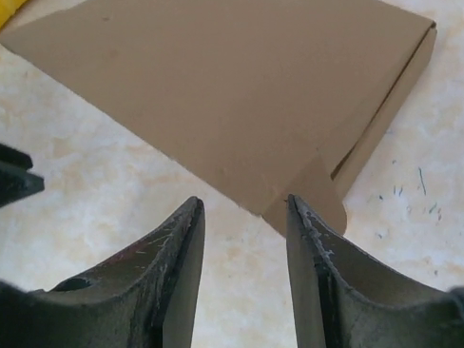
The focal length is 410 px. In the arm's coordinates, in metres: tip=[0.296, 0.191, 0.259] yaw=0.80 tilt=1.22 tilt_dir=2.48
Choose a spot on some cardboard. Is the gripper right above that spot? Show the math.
Cardboard: pixel (251, 65)
Going straight down, the gripper lands at: (333, 255)
Offset right in the picture ≈ -0.031 m
Offset up in the picture ≈ 0.121 m
Picture right, in the arm's axes = (cos(yaw), sin(yaw)) = (cos(0.80), sin(0.80)) = (0.697, 0.717)
Picture up, in the arm's axes = (-sin(yaw), cos(yaw)) = (-0.717, 0.697)
Move = offset right × picture right + offset up × picture up = -0.031 × (0.697, 0.717) + 0.121 × (-0.717, 0.697) = (-0.108, 0.062) m
New position = tip + move = (0.296, 0.191) + (-0.108, 0.062) = (0.188, 0.253) m
Length of the move = √((-0.108)² + 0.062²) = 0.125 m
Lined up (within 0.02 m)? 0.125 ≥ 0.02, so no
